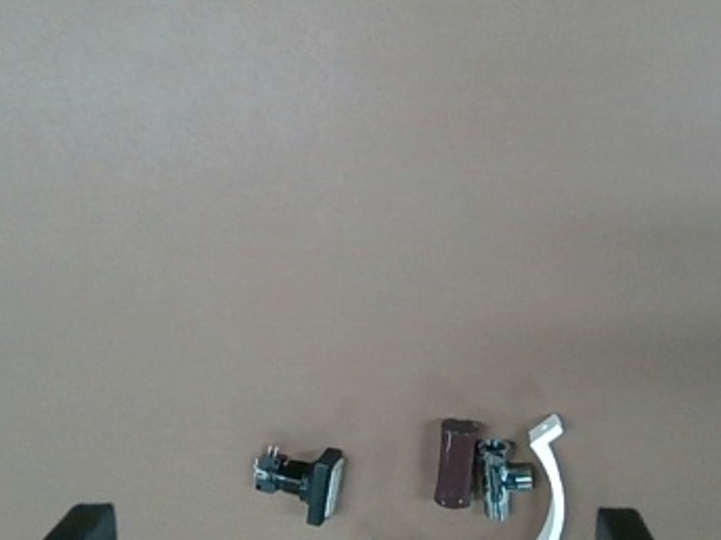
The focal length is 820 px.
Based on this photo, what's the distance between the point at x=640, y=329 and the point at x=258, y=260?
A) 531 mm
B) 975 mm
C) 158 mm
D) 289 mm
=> D
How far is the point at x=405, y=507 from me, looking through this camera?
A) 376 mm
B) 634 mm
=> B
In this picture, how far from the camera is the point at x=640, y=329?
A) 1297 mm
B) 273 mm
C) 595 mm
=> C
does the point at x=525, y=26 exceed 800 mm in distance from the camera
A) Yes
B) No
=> B
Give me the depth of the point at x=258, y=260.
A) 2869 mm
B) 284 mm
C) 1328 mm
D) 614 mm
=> D
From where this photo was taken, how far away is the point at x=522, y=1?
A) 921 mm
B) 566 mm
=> B
